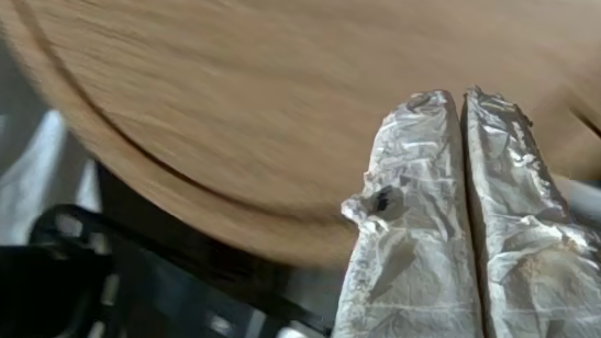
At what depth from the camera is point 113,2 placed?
32.1 cm

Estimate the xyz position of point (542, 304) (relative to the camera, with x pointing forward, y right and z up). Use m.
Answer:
(0.080, 0.028, -0.016)

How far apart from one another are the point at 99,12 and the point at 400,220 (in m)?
0.271

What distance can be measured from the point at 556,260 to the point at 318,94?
17.5 cm

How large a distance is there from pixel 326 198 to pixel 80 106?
155mm

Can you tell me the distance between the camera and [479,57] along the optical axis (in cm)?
21.0

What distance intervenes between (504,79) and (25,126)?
2.293 ft

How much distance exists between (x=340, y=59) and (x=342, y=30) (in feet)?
0.034

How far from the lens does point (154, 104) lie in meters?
0.326

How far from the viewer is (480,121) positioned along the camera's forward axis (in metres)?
0.108

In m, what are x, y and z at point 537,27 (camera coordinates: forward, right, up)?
(0.195, 0.068, 0.041)

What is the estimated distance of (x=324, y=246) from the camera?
27.2 cm

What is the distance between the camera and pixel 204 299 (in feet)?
1.920

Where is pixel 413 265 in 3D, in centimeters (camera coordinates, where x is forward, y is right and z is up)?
(8.6, 1.4, -1.2)

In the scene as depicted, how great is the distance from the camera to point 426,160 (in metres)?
0.100

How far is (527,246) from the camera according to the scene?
0.286 feet

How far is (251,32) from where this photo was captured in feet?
0.881
